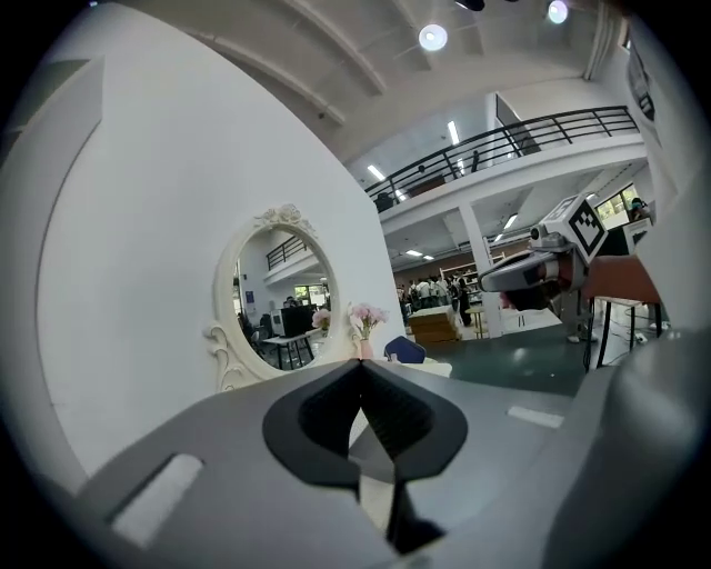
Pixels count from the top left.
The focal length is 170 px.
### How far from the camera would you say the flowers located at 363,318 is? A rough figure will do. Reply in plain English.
The distance between the lens and the flowers located at 363,318 is 0.72 m.

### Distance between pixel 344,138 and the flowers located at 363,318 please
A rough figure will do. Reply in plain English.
Measured point to point, pixel 344,138 and the flowers located at 363,318 are 4.79 m apart.

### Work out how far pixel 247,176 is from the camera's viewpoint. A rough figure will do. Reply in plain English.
As far as I can tell, pixel 247,176 is 0.53 m from the camera.

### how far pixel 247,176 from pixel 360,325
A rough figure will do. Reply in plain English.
In the real scene, pixel 247,176 and pixel 360,325 are separated by 0.81 m, point to point.

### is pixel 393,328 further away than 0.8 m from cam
Yes.

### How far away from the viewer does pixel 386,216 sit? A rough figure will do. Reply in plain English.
Pixel 386,216 has a depth from the camera of 3.39 m.

